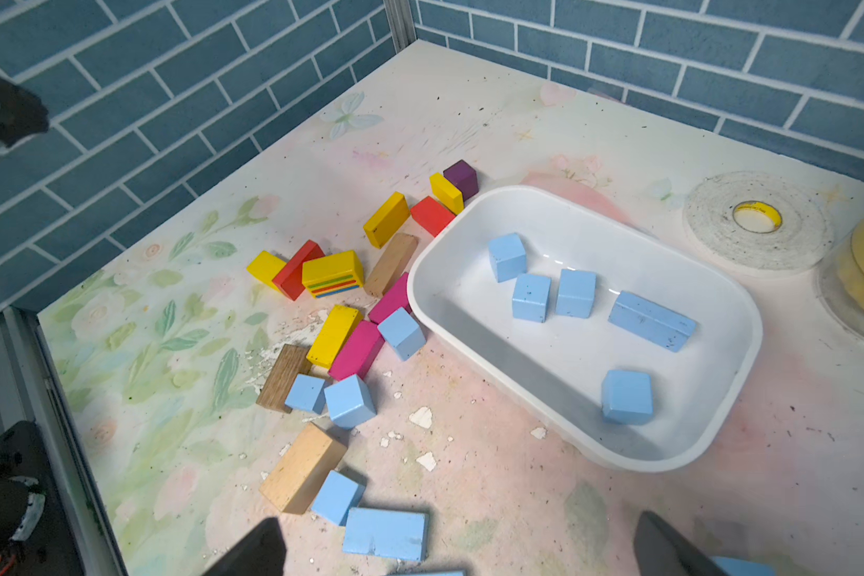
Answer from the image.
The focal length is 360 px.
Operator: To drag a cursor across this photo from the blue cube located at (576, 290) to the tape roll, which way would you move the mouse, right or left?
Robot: right
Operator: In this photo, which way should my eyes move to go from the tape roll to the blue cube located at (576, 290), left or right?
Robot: left
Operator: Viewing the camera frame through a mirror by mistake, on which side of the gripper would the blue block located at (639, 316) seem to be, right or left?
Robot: left
